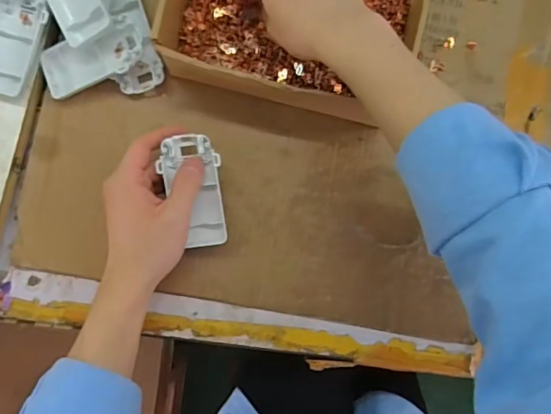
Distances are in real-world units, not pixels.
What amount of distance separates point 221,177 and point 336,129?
119 mm

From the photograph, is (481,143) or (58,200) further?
(58,200)

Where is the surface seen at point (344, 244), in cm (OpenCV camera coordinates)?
(6.6, 3.5, 43.8)

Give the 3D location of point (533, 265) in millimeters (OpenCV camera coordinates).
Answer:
(143, 32, 250)

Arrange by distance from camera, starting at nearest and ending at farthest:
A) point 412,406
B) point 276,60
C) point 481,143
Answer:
point 481,143
point 276,60
point 412,406

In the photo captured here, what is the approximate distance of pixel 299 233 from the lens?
0.435 metres

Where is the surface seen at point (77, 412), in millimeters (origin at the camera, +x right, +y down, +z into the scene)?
(-143, 149, 350)

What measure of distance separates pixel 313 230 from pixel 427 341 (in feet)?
0.499

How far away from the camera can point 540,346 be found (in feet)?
0.794

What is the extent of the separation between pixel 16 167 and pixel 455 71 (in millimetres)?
413

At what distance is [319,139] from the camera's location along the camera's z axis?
17.54 inches

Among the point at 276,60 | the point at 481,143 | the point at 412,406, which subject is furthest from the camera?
the point at 412,406

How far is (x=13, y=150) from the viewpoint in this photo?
16.90 inches

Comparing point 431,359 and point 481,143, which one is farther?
point 431,359

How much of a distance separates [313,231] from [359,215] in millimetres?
49

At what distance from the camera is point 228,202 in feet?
1.458

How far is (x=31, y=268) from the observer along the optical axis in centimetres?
44.1

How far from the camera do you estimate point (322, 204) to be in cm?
43.6

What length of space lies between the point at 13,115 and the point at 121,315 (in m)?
0.203

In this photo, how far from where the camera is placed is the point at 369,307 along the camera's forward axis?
436 millimetres

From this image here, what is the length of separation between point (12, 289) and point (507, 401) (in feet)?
1.351

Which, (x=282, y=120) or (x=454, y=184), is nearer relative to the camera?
(x=454, y=184)

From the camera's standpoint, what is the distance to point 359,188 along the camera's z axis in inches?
17.68
